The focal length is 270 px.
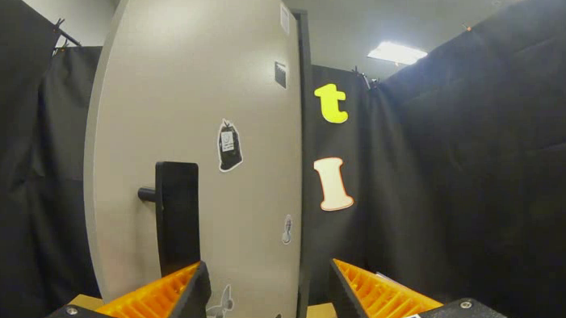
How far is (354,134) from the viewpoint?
1335 mm

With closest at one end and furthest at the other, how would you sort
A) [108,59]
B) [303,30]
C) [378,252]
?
1. [108,59]
2. [303,30]
3. [378,252]

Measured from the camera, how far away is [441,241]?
33.75 inches

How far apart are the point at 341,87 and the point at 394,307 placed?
1.489 metres

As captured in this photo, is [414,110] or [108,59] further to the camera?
[414,110]

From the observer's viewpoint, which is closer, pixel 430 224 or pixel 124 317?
pixel 124 317

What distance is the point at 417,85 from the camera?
42.55 inches

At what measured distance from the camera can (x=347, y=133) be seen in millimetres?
1324

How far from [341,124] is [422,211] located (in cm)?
65.2

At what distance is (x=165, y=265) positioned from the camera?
4.68 inches

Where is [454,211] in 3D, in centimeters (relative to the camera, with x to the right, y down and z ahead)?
(67.2, 24.0, 82.9)

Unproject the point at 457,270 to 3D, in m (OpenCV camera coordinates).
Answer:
(0.680, 0.494, 0.737)

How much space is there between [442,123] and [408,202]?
431mm

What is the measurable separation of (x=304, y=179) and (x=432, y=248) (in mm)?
838

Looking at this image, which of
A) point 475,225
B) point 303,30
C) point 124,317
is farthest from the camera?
point 475,225

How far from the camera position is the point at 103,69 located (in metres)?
0.110

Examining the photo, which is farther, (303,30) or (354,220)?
(354,220)

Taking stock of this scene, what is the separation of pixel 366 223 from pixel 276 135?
1009 mm

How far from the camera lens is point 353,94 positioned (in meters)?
1.449

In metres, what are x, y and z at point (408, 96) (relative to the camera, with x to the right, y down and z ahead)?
(0.632, -0.345, 1.148)

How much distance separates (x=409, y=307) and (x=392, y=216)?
1.135 meters

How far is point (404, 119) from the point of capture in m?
1.175

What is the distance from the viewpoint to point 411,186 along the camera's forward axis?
1.085 metres
